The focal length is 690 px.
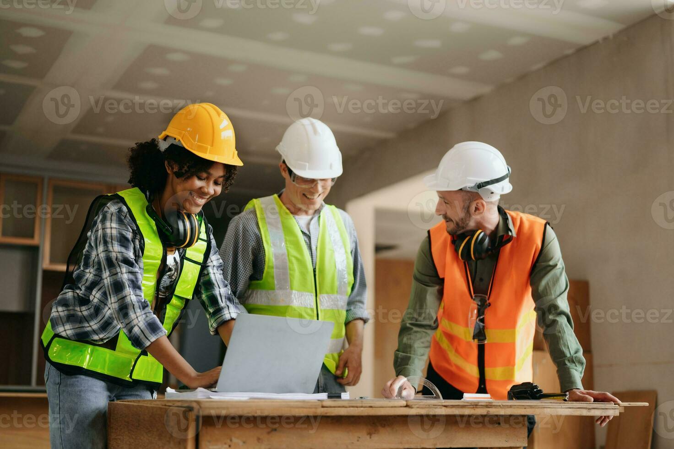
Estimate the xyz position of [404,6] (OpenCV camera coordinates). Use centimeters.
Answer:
(40, -130, 411)

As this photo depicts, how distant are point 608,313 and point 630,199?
2.42 ft

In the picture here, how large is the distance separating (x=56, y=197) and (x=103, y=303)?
5555 mm

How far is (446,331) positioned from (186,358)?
5.46 metres

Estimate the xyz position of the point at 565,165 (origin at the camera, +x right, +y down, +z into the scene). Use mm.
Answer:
(1577, -410, 4746)

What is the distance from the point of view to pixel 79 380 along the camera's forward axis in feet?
5.96

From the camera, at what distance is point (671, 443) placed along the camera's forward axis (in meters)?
3.85

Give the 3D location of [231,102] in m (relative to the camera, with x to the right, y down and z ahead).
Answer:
(-0.86, -1.00, 5.61)

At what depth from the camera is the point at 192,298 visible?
2.21 m

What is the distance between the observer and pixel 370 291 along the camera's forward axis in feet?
24.8

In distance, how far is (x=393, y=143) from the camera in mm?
6562

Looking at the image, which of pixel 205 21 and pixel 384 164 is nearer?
pixel 205 21

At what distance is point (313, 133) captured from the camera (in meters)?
2.81

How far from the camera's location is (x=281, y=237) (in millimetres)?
2732

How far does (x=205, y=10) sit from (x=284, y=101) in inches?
60.4

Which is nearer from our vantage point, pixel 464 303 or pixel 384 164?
pixel 464 303

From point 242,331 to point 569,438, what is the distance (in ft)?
10.6

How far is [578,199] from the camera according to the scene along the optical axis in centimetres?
463

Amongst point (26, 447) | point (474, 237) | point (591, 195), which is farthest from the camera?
point (591, 195)

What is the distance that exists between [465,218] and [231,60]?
2.82 meters

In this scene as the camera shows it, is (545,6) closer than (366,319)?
No

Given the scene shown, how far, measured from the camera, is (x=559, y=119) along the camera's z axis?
4.82m

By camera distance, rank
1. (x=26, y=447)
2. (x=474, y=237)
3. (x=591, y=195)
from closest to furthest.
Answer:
(x=474, y=237) < (x=26, y=447) < (x=591, y=195)
